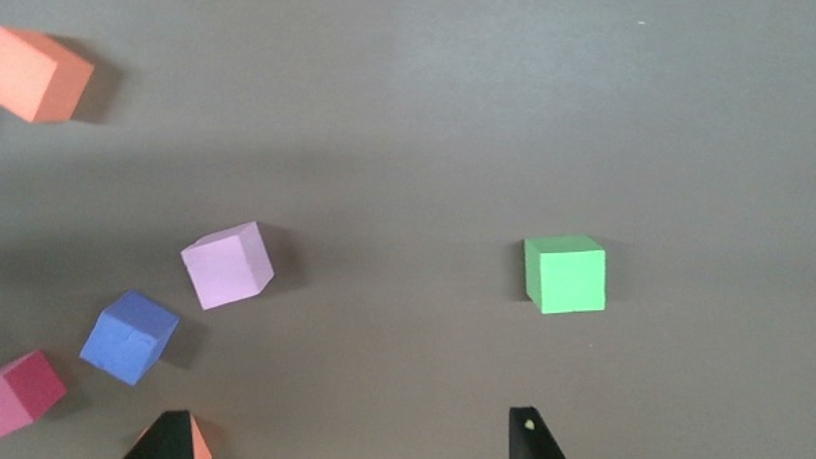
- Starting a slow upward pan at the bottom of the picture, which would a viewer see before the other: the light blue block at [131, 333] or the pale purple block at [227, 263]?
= the light blue block
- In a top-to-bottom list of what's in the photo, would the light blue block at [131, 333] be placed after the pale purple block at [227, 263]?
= yes
